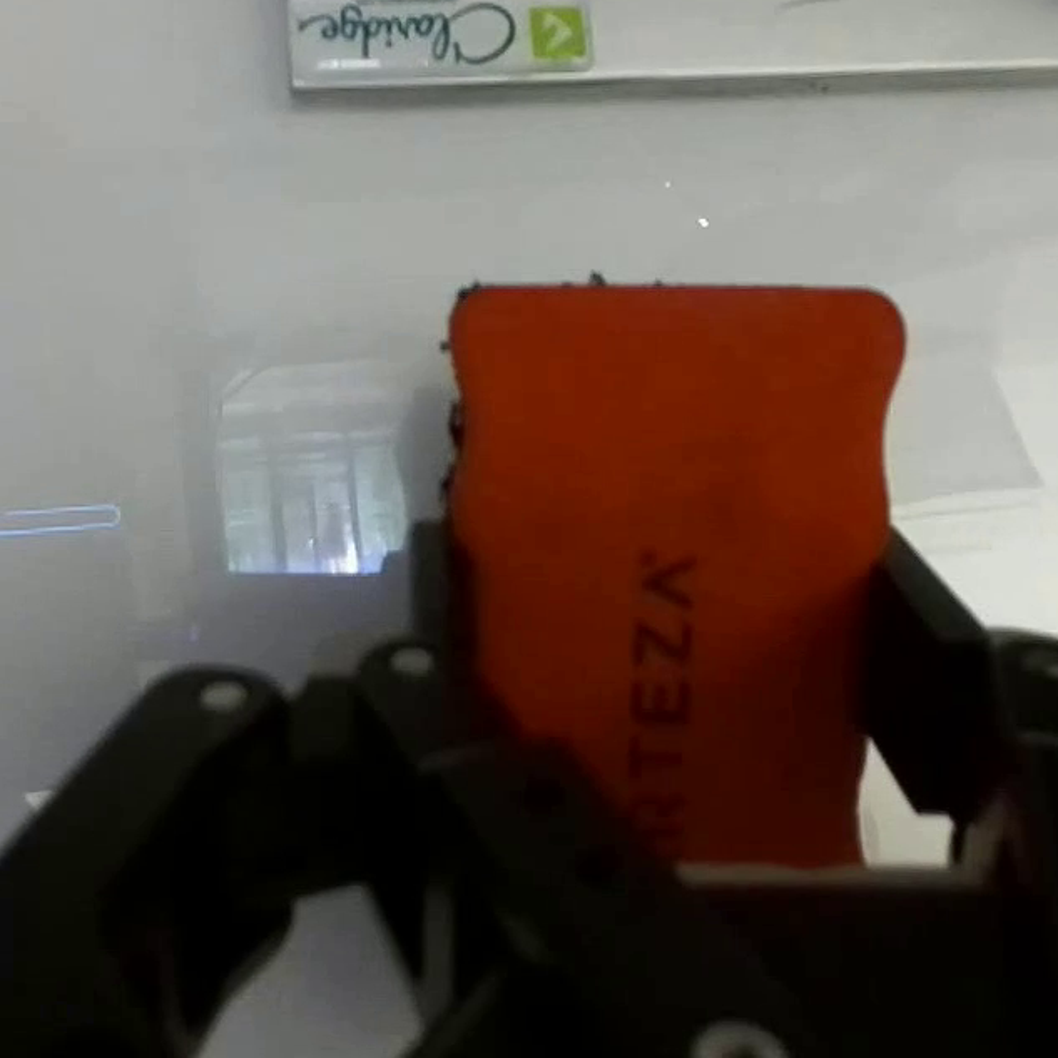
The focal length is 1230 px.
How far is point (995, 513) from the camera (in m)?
0.218
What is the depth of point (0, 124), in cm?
20.6
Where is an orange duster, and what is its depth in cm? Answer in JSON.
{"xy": [666, 422], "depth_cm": 14.9}
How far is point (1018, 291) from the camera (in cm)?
22.1
